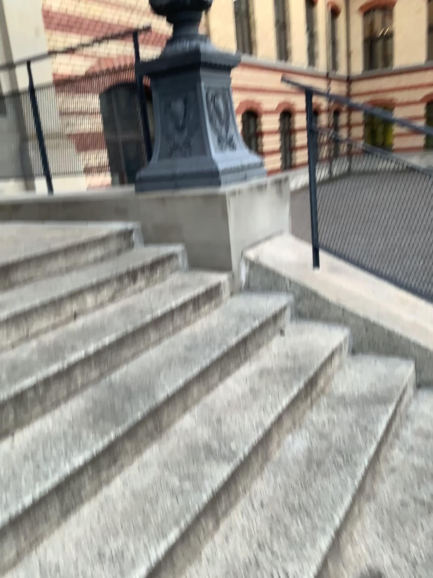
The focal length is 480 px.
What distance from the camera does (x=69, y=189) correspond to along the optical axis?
12.5 ft

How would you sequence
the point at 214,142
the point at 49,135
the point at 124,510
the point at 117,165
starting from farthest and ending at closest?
1. the point at 49,135
2. the point at 117,165
3. the point at 214,142
4. the point at 124,510

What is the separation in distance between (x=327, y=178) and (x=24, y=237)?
1.67m

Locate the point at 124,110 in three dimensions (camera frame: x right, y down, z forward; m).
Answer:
(-0.63, -1.19, 3.34)

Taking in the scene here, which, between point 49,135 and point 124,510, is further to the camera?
point 49,135

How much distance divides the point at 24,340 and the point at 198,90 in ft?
5.82

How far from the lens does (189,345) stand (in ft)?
6.91

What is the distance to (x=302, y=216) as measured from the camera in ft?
10.4

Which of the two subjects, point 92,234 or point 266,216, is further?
point 266,216

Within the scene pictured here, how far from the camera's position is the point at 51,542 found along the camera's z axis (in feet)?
4.23

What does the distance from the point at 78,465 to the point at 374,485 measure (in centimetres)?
108

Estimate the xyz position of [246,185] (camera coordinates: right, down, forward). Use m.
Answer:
(0.18, -0.57, 2.80)

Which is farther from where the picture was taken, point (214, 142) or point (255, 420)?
point (214, 142)

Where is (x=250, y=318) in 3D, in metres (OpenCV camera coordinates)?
(0.17, 0.18, 2.37)

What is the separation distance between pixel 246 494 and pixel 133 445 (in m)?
0.41

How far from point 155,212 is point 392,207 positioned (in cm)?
134

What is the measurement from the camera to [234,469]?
1581 mm

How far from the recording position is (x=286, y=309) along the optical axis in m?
2.54

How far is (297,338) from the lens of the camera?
8.01 ft

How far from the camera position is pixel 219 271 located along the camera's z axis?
2.74 metres

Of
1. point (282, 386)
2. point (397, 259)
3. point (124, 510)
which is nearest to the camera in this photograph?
point (124, 510)

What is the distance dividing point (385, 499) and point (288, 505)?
0.44m

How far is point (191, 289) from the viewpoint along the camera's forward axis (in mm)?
2453
